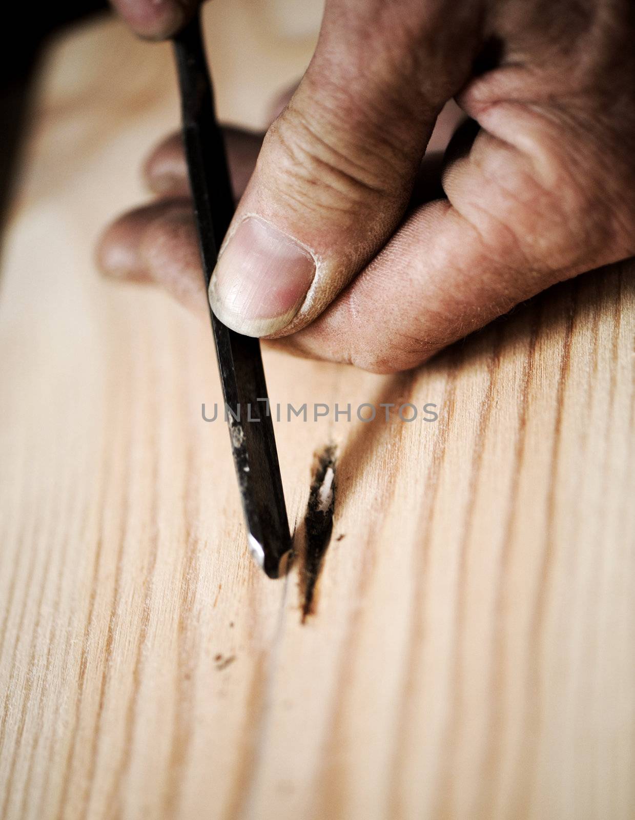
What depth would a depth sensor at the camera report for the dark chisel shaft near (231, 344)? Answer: 15.1 centimetres
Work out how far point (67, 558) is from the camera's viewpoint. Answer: 16.6 centimetres
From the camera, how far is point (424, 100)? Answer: 13.3 centimetres
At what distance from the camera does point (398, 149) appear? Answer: 13.8 centimetres
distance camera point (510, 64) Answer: 13.1 centimetres
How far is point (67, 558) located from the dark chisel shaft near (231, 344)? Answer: 5.6 centimetres
